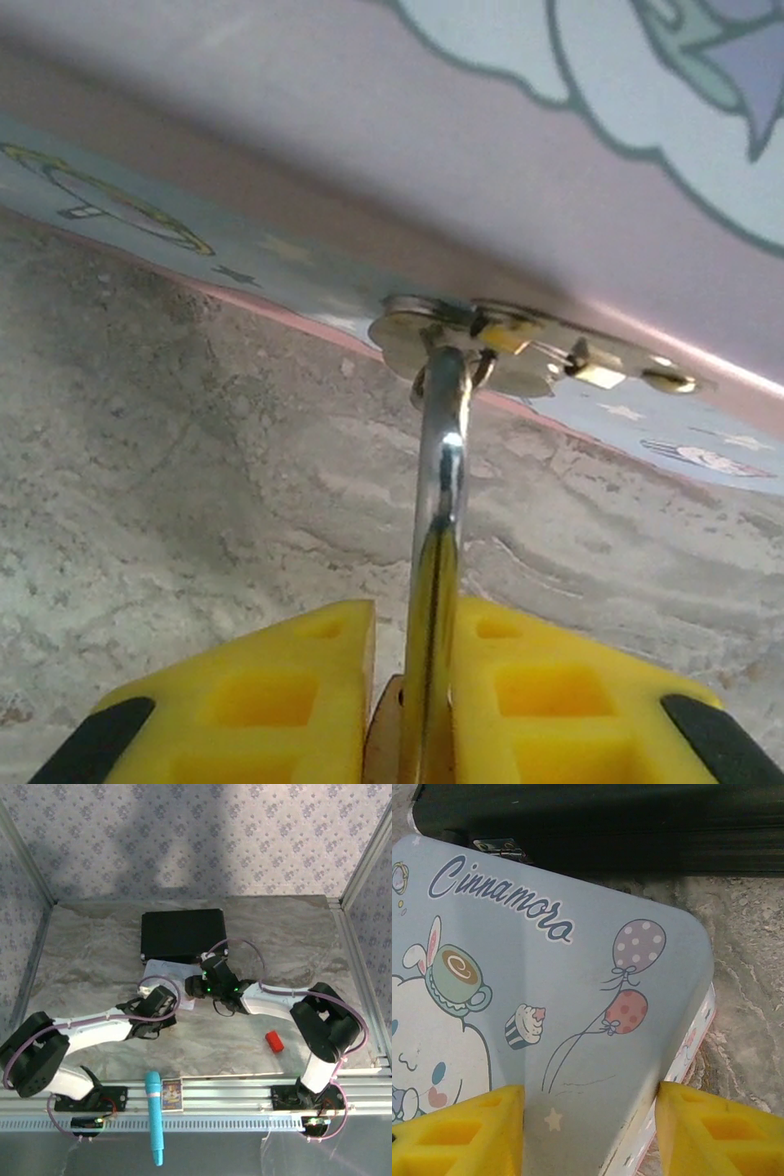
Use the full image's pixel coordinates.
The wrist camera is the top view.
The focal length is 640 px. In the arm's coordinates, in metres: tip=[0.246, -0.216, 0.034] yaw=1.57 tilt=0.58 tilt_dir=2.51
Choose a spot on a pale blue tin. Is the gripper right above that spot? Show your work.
Pale blue tin: pixel (354, 99)
Spot straight below the gripper: (359, 594)
Offset right in the image ≈ -0.022 m
Offset up in the image ≈ 0.052 m
Image right, in the arm's axes = (cos(yaw), sin(yaw)) = (cos(1.57), sin(1.57)) = (0.001, 1.000)
Image up, in the arm's axes = (-sin(yaw), cos(yaw)) = (-1.000, 0.001)
Move = offset right × image right + offset up × image up = -0.022 × (0.001, 1.000) + 0.052 × (-1.000, 0.001) = (-0.052, -0.022) m
Target = tip + move = (0.246, -0.216) + (-0.052, -0.022) = (0.194, -0.238) m
Length of the move = √((-0.052)² + (-0.022)²) = 0.056 m
Lined up (within 0.02 m)? 0.056 ≥ 0.02, so no
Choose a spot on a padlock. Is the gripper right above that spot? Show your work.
Padlock: pixel (438, 473)
Spot straight below the gripper: (359, 594)
Offset right in the image ≈ -0.009 m (measured parallel to the ground, though from here the point appears right of the landing spot)
Offset up in the image ≈ 0.027 m
Image right, in the arm's axes = (cos(yaw), sin(yaw)) = (cos(1.57), sin(1.57)) = (0.001, 1.000)
Image up, in the arm's axes = (-sin(yaw), cos(yaw)) = (-1.000, 0.001)
Move = offset right × image right + offset up × image up = -0.009 × (0.001, 1.000) + 0.027 × (-1.000, 0.001) = (-0.027, -0.009) m
Target = tip + move = (0.246, -0.216) + (-0.027, -0.009) = (0.219, -0.225) m
Length of the move = √((-0.027)² + (-0.009)²) = 0.028 m
Lined up (within 0.02 m)? 0.028 ≥ 0.02, so no
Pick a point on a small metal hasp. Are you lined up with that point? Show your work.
Small metal hasp: pixel (516, 346)
Spot straight below the gripper: (359, 594)
Offset right in the image ≈ -0.003 m
Offset up in the image ≈ 0.039 m
Image right, in the arm's axes = (cos(yaw), sin(yaw)) = (cos(1.57), sin(1.57)) = (0.001, 1.000)
Image up, in the arm's axes = (-sin(yaw), cos(yaw)) = (-1.000, 0.001)
Move = offset right × image right + offset up × image up = -0.003 × (0.001, 1.000) + 0.039 × (-1.000, 0.001) = (-0.039, -0.003) m
Target = tip + move = (0.246, -0.216) + (-0.039, -0.003) = (0.207, -0.219) m
Length of the move = √((-0.039)² + (-0.003)²) = 0.039 m
Lined up (within 0.02 m)? 0.039 ≥ 0.02, so no
